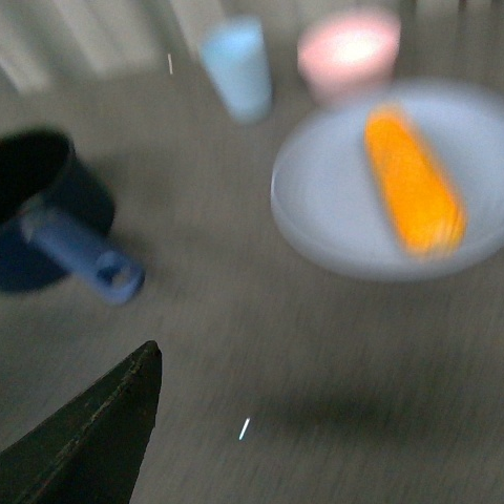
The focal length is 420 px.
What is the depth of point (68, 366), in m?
0.335
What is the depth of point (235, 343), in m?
0.315
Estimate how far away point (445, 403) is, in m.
0.256
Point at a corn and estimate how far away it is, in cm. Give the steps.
Pixel: (414, 184)
Endpoints: (380, 195), (441, 169)
Apparent size = √((441 - 380)² + (195 - 169)²) = 66 px
True size ≈ 5.1 cm
Depth = focal length · true size / apparent size = 420 · 5.1 / 66 = 32.5 cm
